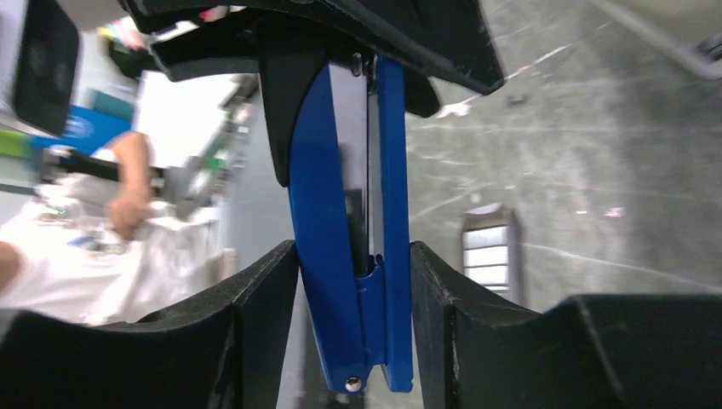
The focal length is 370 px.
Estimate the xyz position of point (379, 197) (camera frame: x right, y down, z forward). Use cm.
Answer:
(0.4, -0.2, 13.6)

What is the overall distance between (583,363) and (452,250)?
0.257m

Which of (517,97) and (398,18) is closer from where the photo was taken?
(398,18)

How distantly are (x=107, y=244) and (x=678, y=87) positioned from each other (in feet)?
3.948

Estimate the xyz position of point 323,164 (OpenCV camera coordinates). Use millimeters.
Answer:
(-16, -14, 132)

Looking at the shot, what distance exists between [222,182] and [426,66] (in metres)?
0.794

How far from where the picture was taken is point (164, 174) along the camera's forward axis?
1.038 meters

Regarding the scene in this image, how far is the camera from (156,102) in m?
2.447

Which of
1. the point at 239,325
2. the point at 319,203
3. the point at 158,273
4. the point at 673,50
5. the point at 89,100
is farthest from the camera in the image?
the point at 89,100

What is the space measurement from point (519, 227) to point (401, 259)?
14.0 cm

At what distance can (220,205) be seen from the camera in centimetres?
84.4

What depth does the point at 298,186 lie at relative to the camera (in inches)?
5.21

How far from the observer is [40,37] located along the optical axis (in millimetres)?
117

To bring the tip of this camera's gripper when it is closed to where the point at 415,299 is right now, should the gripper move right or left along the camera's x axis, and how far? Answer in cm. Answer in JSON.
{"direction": "right", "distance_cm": 2.2}

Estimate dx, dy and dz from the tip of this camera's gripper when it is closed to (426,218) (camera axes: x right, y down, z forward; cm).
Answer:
(5.6, -0.5, 16.6)

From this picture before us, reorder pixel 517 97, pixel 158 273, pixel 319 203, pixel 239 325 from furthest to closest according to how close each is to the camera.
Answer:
pixel 158 273, pixel 517 97, pixel 319 203, pixel 239 325

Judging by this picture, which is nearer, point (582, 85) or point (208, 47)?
point (208, 47)

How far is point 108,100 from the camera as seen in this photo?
2437 mm

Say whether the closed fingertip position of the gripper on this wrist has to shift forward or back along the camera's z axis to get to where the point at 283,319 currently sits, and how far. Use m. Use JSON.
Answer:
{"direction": "back", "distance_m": 0.031}

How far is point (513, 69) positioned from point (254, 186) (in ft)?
1.709

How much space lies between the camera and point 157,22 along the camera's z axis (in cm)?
11.4

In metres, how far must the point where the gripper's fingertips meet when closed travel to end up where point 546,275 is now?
0.139

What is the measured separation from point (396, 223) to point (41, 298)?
1076 millimetres

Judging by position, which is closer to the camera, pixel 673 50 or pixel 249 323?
pixel 249 323

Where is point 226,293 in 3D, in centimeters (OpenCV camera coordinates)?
(-3.5, 2.2, 9.0)

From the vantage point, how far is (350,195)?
13.8 centimetres

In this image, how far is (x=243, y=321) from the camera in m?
0.080
